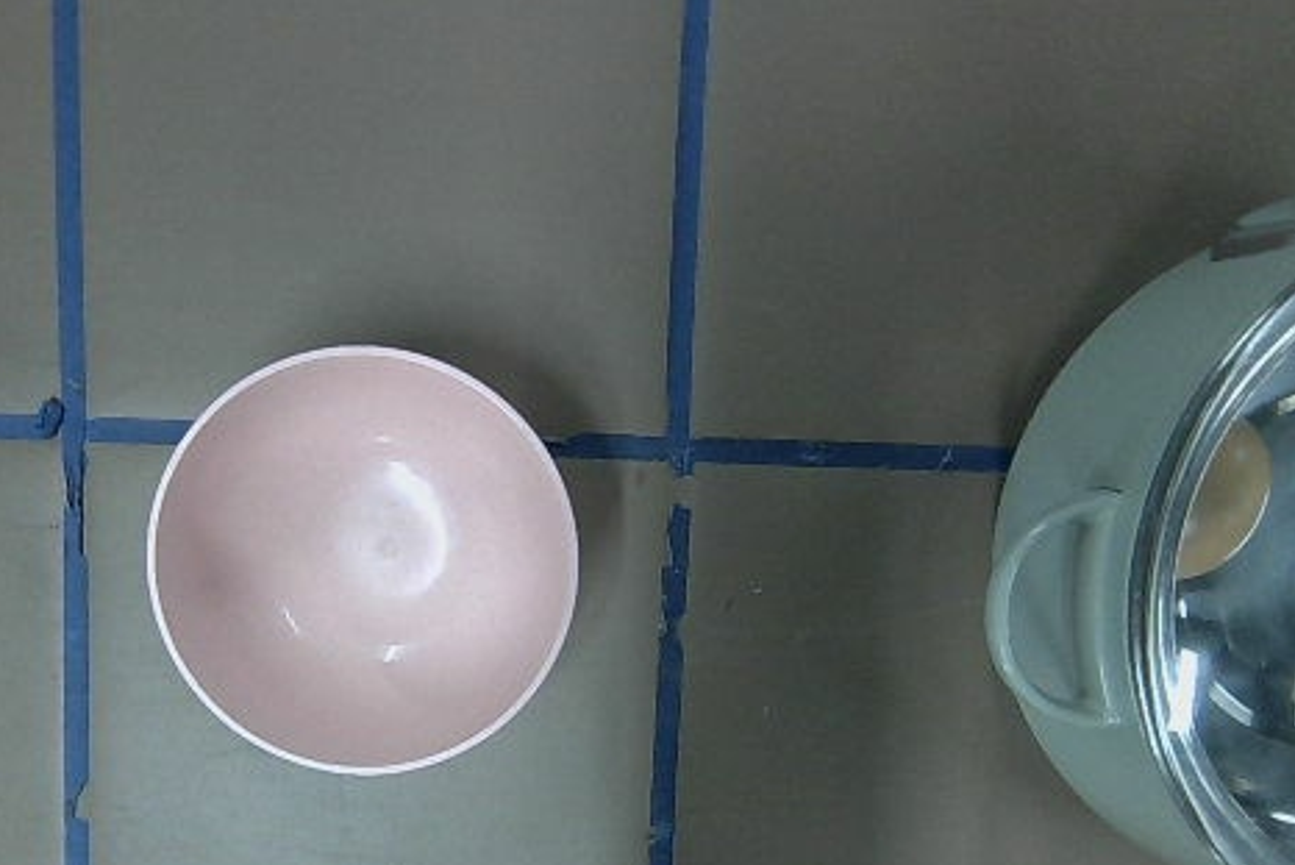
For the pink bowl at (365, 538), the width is 14.8 centimetres.
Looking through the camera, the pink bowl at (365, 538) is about 50.5 centimetres away.
